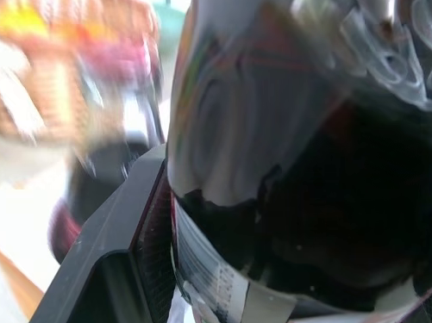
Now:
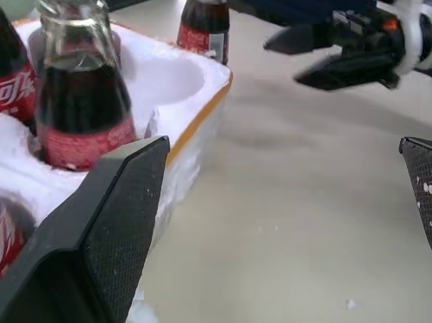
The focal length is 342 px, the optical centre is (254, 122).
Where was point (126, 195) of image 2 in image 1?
on the gripper
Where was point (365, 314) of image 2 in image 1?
out of view
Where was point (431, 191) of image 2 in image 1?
on the gripper
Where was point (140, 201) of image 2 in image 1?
on the gripper
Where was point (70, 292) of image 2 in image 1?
on the gripper
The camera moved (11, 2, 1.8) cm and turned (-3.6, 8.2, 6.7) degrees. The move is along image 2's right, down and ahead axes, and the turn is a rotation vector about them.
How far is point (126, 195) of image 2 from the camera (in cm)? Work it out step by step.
Same point in image 1: it moves with the camera, so can't triangulate
Estimated depth ≈ 7.2 cm
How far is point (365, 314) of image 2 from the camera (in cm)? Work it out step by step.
Same point in image 1: out of view, so can't triangulate
Estimated depth ≈ 23.6 cm
